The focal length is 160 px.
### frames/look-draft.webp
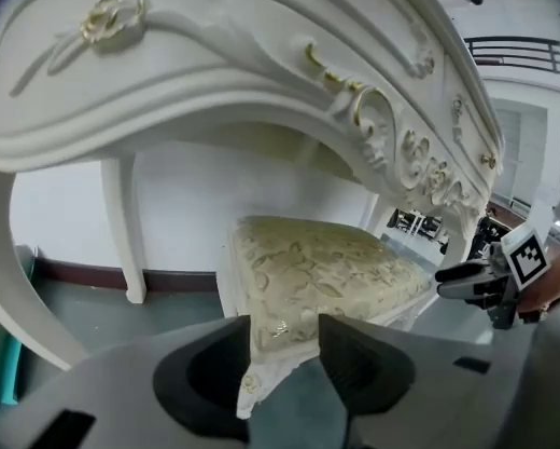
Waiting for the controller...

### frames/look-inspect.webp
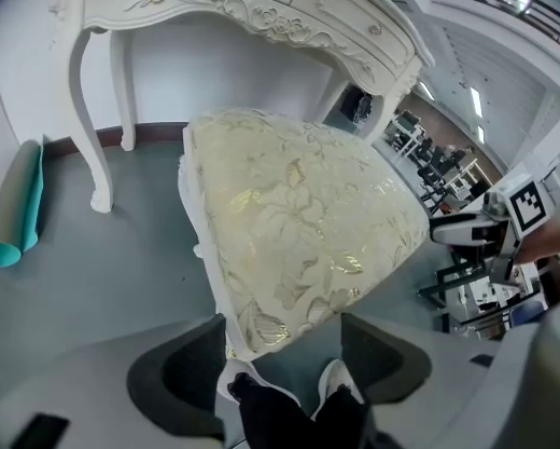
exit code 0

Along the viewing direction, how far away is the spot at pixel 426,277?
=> 848mm or so.
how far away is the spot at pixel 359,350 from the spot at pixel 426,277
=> Roughly 1276mm.
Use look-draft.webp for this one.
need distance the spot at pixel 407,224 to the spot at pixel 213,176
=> They're about 5685mm apart.
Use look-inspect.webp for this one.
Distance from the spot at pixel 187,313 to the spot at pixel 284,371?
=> About 318mm.
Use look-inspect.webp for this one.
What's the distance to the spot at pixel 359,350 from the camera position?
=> I'd estimate 59mm.
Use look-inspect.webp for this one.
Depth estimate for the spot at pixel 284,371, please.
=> Its depth is about 364mm.
